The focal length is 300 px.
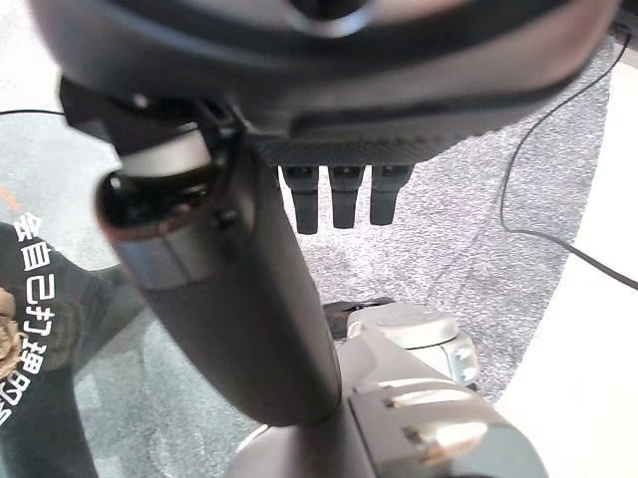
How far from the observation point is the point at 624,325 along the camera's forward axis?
60.4 centimetres

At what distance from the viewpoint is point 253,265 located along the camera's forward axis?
6.4 centimetres

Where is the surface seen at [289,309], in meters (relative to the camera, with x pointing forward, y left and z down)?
(0.074, 0.007, 0.015)

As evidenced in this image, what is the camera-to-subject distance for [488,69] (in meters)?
0.047

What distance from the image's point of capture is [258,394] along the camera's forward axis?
7.9 cm

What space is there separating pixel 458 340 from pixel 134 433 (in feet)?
2.312

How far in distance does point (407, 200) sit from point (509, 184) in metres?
0.221

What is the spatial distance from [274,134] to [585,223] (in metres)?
0.812

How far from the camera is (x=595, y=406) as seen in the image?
588 millimetres

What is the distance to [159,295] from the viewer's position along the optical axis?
0.200 feet

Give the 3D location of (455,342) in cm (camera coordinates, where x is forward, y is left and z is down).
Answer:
(23.7, -10.8, 7.5)

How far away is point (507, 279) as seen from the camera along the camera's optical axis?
0.628 m

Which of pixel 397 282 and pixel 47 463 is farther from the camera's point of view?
pixel 397 282

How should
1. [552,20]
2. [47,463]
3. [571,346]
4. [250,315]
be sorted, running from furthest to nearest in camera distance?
[571,346] → [47,463] → [250,315] → [552,20]

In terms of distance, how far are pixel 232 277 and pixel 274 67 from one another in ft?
0.127

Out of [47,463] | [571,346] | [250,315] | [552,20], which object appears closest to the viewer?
[552,20]

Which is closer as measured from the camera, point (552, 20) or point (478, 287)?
point (552, 20)

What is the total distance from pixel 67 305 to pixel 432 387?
15.52 inches

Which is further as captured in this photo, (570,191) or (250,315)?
(570,191)

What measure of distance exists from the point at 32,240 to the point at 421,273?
0.624 metres

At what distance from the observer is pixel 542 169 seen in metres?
0.653

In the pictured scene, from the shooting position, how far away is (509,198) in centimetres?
64.9

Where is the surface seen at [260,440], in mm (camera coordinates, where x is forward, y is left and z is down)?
(111, 21, 72)
